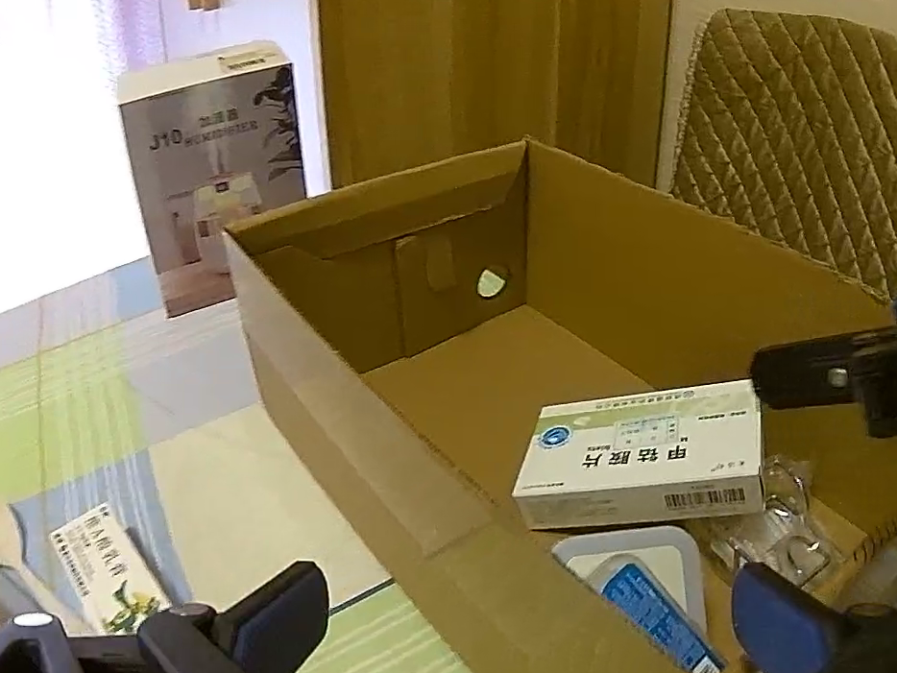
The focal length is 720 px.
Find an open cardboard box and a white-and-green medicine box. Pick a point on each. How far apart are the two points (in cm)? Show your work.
Open cardboard box: pixel (354, 402), depth: about 25.8 cm
White-and-green medicine box: pixel (642, 455), depth: about 34.2 cm
Offset in the image plane: about 12.1 cm
Depth offset = 34.2 - 25.8 = 8.4 cm
Distance = sqrt(offset in the image plane^2 + depth offset^2) = sqrt(12.1^2 + 8.4^2) = 14.7 cm
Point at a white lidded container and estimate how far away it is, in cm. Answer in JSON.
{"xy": [638, 585], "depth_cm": 24.7}
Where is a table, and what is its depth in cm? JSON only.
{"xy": [95, 402], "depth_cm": 43.3}
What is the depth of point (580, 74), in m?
0.830
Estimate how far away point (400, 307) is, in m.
0.450
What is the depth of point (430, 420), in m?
0.429
